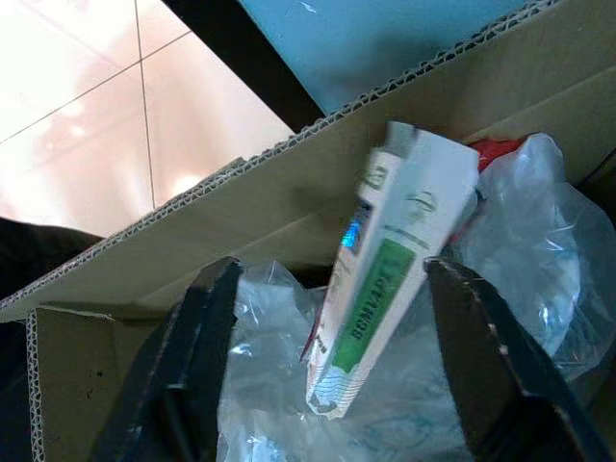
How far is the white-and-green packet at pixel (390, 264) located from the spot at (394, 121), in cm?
5.5 centimetres
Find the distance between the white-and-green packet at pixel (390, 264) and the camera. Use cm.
15.6 centimetres
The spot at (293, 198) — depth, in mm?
193 millimetres
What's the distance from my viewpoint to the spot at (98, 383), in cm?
20.8 centimetres
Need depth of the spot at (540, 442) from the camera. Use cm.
6.4 centimetres
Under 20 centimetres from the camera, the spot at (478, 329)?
yes
